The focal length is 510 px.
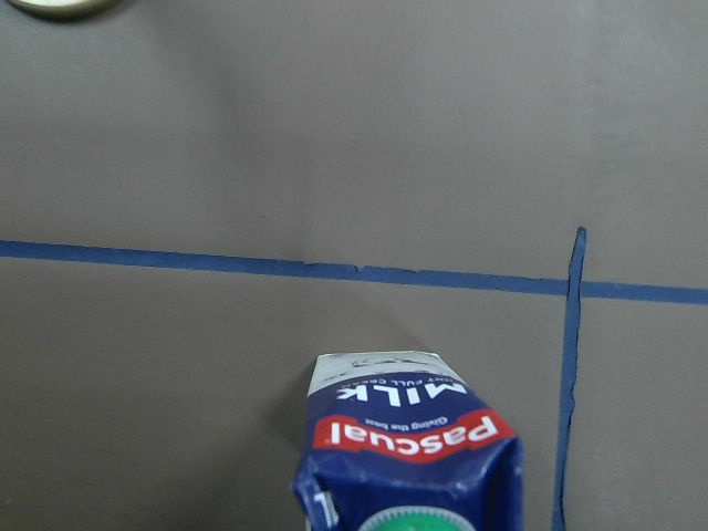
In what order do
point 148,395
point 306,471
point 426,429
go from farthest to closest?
1. point 148,395
2. point 426,429
3. point 306,471

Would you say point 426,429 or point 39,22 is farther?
point 39,22

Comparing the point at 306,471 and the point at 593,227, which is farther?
the point at 593,227

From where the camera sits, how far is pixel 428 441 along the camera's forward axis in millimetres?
153

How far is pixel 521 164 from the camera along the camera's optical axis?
32.0 centimetres

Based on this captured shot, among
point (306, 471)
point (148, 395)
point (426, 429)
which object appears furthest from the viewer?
point (148, 395)

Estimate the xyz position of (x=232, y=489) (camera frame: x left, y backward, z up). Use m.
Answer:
(0.075, -0.318, -0.137)

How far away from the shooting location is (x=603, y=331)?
1.049 feet

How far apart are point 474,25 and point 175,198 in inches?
8.45

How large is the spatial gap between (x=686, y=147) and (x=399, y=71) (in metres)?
0.19

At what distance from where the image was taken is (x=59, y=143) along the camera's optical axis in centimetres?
31.9

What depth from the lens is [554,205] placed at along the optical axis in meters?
0.32

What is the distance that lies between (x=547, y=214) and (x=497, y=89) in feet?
0.28

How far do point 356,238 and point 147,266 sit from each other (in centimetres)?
13.1

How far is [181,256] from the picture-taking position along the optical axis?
319mm

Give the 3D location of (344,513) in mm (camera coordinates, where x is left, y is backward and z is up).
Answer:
(3, -133, -64)

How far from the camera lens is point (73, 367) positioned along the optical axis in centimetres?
31.8

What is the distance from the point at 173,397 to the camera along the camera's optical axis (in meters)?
0.32

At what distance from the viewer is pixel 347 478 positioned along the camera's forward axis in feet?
0.44

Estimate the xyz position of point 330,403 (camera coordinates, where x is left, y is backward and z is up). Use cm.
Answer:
(0.8, -17.8, -4.7)

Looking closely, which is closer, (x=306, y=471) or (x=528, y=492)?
(x=306, y=471)

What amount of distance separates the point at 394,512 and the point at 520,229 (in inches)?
8.97

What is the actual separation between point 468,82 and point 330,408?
0.23 metres
